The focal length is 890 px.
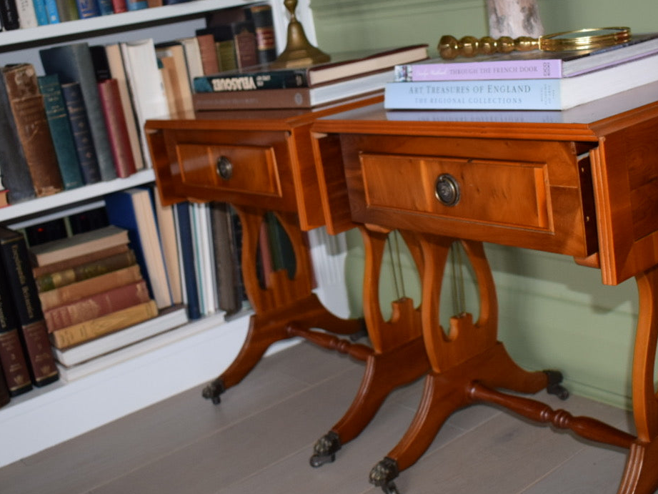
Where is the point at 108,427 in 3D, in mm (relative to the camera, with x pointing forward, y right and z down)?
(1876, -464, 379)

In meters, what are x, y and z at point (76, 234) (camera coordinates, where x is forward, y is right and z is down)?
(1.98, -0.56, -0.03)

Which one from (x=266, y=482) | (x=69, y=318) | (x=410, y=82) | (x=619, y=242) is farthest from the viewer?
(x=69, y=318)

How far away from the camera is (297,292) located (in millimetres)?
2031

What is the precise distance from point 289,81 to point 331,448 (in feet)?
2.09

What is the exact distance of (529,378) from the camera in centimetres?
166

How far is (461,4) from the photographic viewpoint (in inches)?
64.1

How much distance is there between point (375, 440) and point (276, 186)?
1.66 ft

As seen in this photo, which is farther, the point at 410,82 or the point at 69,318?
the point at 69,318

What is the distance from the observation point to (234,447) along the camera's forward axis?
169 centimetres

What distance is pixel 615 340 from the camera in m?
1.58

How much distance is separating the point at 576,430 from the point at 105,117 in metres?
1.10

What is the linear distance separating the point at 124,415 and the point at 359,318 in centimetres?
59

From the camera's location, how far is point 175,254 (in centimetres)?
198

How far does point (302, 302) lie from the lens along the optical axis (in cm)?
203

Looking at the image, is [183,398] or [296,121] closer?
[296,121]

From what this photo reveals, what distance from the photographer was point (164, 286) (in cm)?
198

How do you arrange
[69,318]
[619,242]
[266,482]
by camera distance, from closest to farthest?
[619,242]
[266,482]
[69,318]

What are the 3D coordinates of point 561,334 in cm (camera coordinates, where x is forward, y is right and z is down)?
(168, 44, 16)

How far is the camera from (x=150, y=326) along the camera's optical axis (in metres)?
1.93

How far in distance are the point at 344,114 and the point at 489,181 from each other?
0.32m

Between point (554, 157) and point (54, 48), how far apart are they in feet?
3.93

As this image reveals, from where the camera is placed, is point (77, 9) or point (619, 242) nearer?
point (619, 242)
